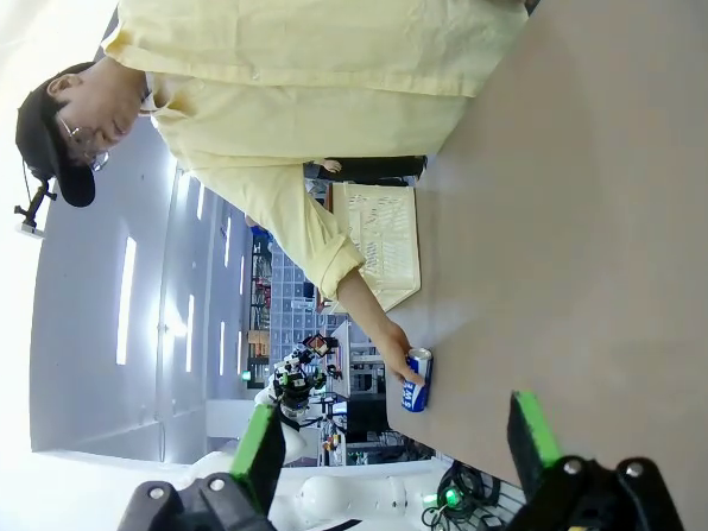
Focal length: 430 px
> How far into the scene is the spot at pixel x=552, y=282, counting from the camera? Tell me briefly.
About 515 mm.
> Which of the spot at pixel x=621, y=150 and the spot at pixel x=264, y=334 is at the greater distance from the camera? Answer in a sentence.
The farther one is the spot at pixel x=264, y=334.
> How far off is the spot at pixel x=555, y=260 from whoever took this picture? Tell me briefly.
509 mm, roughly.
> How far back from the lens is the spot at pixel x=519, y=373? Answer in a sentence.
The depth is 596 mm.
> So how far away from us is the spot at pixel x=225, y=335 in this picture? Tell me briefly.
Roughly 5078 mm.
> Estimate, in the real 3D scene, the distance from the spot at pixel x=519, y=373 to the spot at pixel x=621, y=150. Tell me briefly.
Best guess: 360 mm.
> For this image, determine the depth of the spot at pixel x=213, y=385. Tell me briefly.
Approximately 4965 mm.
